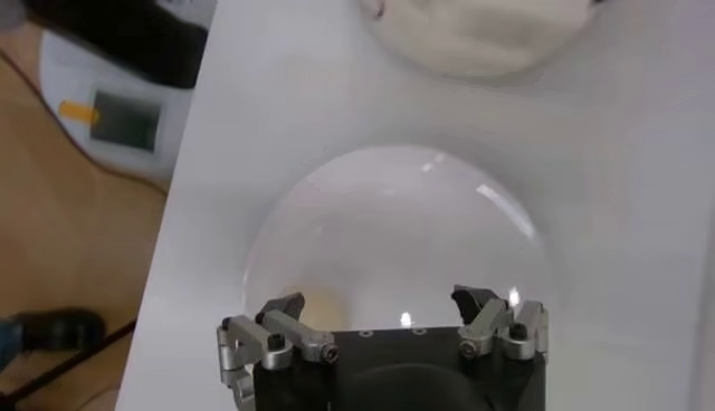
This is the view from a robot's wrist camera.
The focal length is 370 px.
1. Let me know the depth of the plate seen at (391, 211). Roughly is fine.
Approximately 39 centimetres
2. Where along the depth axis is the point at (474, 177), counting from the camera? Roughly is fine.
Approximately 39 centimetres
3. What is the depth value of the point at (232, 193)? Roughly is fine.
Approximately 39 centimetres
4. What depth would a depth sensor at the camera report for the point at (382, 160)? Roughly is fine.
Approximately 38 centimetres
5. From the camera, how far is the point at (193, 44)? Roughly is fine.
Approximately 89 centimetres
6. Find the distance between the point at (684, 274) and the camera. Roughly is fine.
Approximately 41 centimetres
